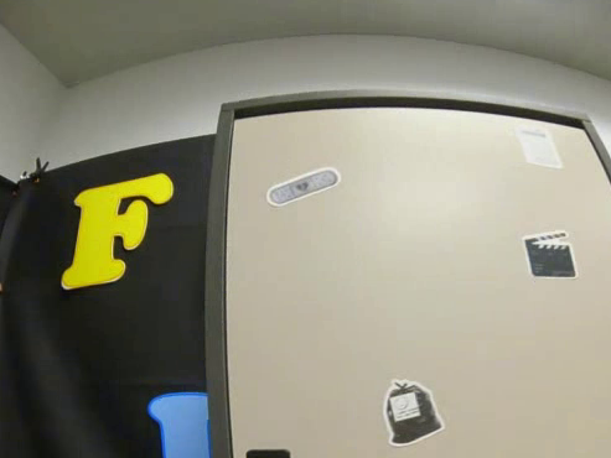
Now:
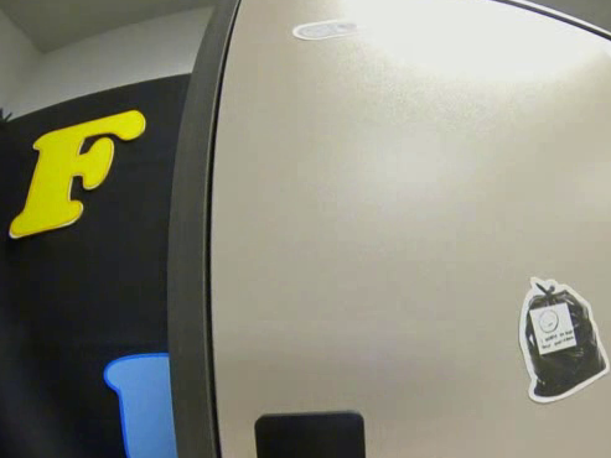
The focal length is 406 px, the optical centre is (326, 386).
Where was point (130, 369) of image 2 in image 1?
[171, 405]
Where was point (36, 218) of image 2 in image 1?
[85, 273]
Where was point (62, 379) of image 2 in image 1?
[111, 411]
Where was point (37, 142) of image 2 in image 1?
[78, 199]
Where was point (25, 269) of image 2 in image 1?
[74, 313]
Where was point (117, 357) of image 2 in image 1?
[159, 394]
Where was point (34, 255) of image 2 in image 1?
[82, 301]
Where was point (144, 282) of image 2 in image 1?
[180, 333]
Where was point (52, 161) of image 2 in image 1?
[94, 219]
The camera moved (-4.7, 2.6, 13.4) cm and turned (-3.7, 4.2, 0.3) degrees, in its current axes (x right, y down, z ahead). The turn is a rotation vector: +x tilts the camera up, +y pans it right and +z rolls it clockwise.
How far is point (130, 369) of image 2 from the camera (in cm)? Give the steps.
Match in image 1: (171, 405)
Lens distortion: too large to triangulate
Depth ≈ 57.5 cm
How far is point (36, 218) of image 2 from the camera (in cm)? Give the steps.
Match in image 1: (85, 273)
Lens distortion: too large to triangulate
Depth ≈ 53.3 cm
